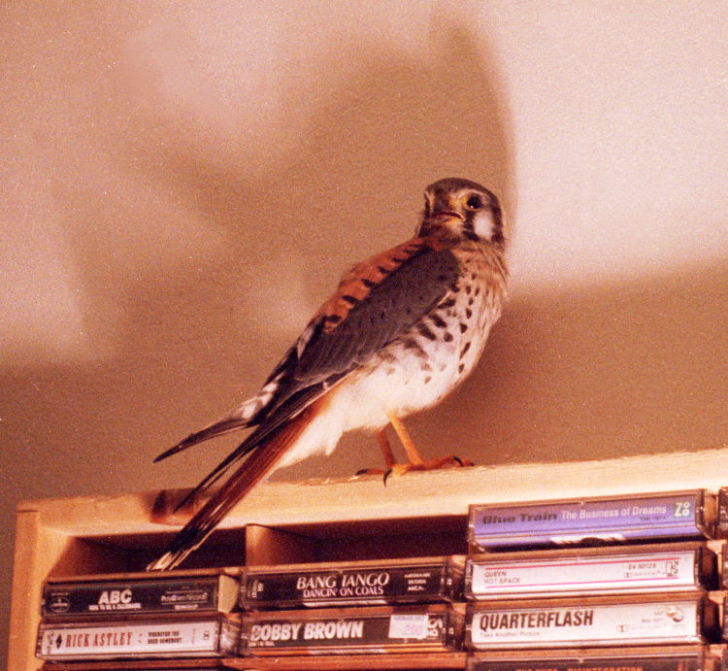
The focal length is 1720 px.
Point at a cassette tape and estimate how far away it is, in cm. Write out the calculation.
Location: (590, 572)
Opposite edges: (466, 578), (716, 566)
Size in the image = sqrt((716 - 466)^2 + (578 - 566)^2) = 250 px
Actual size ≈ 10.5 cm
Depth = focal length * actual size / size in the image = 1720 * 10.5 / 250 = 72.2 cm
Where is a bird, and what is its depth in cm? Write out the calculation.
Location: (368, 355)
Opposite edges: (149, 568), (502, 221)
Size in the image = sqrt((502 - 149)^2 + (568 - 221)^2) = 495 px
Actual size ≈ 23.4 cm
Depth = focal length * actual size / size in the image = 1720 * 23.4 / 495 = 81.3 cm
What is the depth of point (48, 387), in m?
1.01
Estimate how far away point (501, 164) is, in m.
0.94
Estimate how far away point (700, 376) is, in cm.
85.6
